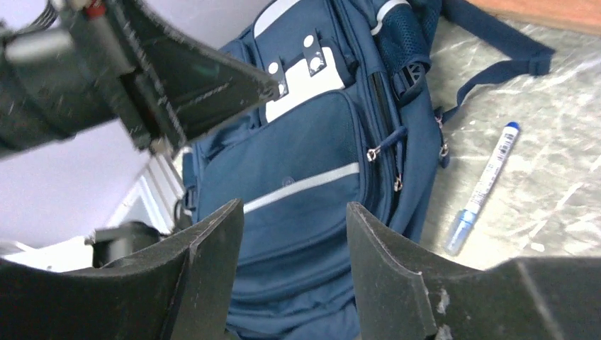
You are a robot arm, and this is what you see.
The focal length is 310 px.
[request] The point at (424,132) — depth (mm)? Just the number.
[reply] 279
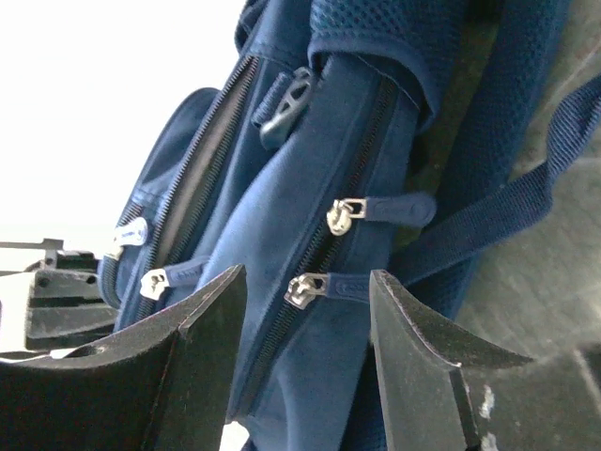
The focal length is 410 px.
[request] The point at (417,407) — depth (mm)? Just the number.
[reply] 69
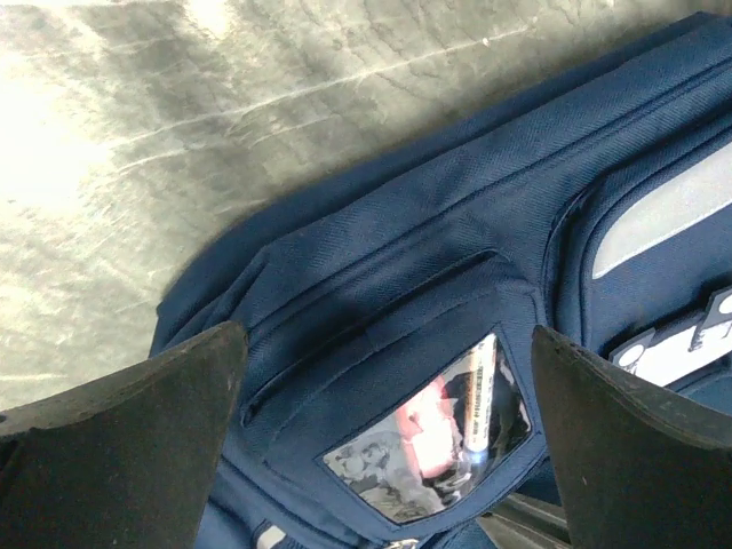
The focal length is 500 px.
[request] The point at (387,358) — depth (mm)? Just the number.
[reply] 161
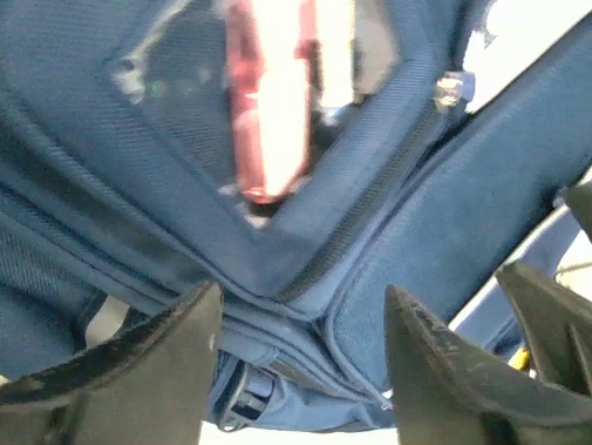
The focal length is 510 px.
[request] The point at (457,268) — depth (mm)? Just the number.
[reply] 270
